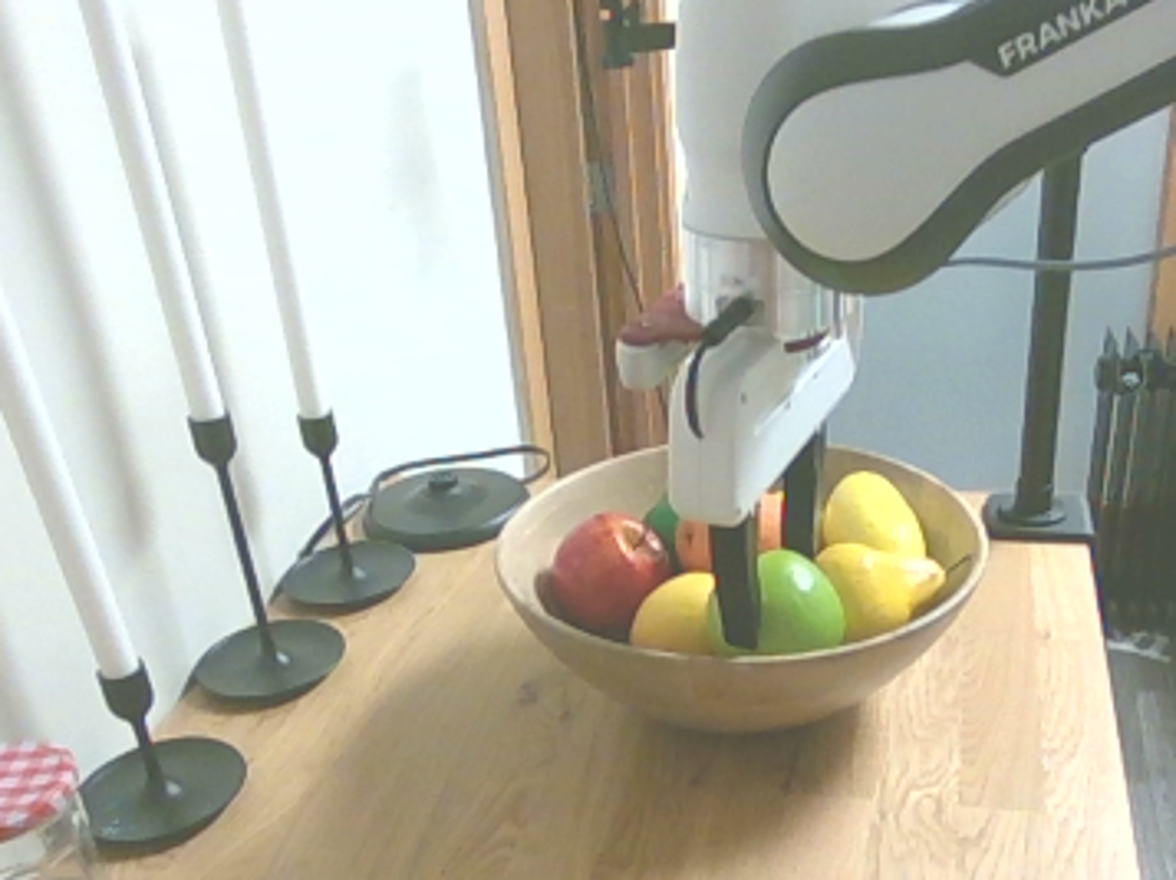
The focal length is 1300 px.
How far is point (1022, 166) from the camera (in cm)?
46.2
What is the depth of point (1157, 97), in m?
0.437
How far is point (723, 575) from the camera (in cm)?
69.6
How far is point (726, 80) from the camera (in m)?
0.573
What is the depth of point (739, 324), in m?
0.618
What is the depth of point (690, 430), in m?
0.608
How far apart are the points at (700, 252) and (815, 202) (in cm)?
14.4
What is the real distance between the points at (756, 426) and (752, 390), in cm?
2.2
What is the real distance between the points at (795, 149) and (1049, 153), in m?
0.091
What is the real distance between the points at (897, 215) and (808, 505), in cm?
29.6
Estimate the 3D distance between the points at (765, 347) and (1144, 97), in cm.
22.5
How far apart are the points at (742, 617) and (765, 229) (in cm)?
25.3
